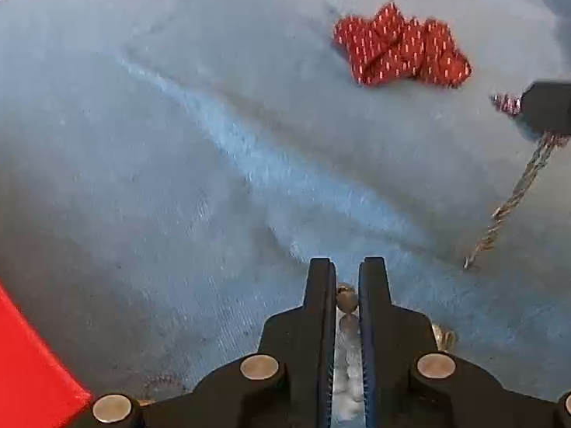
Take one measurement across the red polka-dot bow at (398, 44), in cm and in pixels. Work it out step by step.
Physical span ≈ 8.8 cm
Edges: (336, 43), (456, 45)
Span in pixels = √((456 - 336)² + (45 - 43)²) = 120 px
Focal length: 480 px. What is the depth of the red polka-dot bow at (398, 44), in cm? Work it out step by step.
Distance = focal length × physical span / span in pixels = 480 × 8.8 / 120 = 35.2 cm
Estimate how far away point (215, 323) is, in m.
0.192
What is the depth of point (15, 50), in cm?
30.9
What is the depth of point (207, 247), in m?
0.220
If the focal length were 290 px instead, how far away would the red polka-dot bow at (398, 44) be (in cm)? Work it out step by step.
Distance = focal length × physical span / span in pixels = 290 × 8.8 / 120 = 21.3 cm
